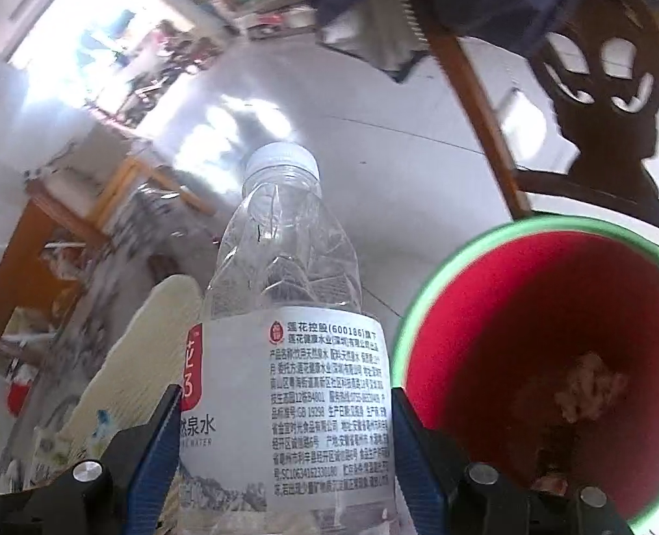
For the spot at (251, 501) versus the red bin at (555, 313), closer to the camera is the spot at (251, 501).
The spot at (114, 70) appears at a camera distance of 416 centimetres.
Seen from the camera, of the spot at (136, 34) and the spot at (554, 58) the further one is the spot at (136, 34).
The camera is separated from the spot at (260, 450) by 9 centimetres.
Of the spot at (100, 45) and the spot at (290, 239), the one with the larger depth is the spot at (100, 45).
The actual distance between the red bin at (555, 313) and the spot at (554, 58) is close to 27 centimetres.
